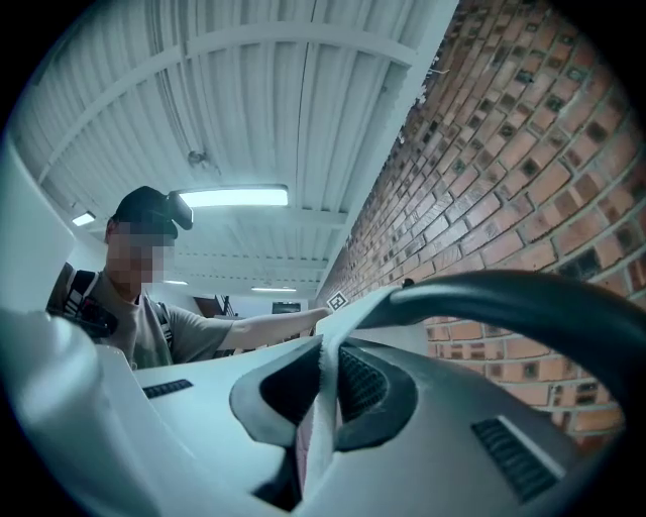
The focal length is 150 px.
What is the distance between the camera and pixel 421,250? The camera is separated from pixel 421,250 by 569 millimeters.
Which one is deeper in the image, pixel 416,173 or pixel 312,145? Of pixel 312,145 and pixel 416,173, the more remote from the camera is pixel 312,145.
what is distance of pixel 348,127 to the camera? Pixel 348,127 appears at a camera distance of 1003 millimeters.
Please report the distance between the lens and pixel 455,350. The image puts pixel 455,350 at a depth of 348 millimeters.
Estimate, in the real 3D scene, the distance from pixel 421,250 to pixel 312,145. The estimated distance from pixel 312,145 to pixel 421,250 is 1227 millimeters.
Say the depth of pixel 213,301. The scene depth at pixel 213,301 is 6031 millimeters.
